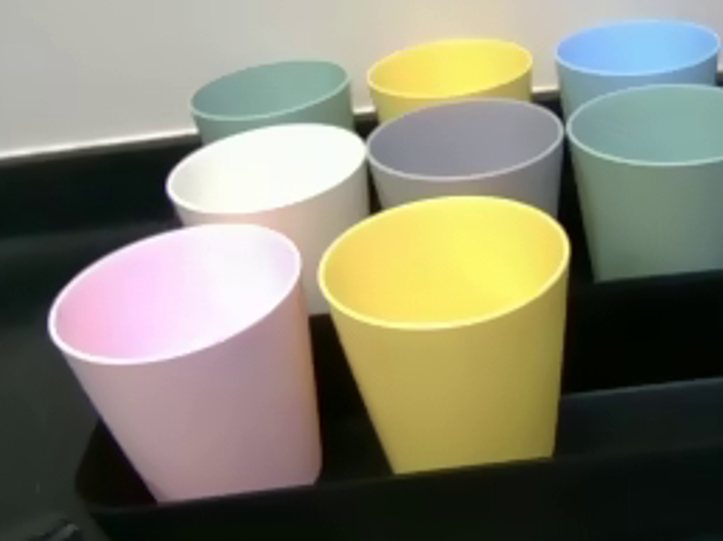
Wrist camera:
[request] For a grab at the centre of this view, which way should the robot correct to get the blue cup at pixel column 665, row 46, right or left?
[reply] right
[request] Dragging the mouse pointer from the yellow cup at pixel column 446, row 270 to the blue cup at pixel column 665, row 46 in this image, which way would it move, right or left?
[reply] right
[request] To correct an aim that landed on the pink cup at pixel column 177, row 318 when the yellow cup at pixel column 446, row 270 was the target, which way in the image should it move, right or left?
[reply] right
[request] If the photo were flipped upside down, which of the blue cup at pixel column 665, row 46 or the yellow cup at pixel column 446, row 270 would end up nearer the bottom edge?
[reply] the blue cup
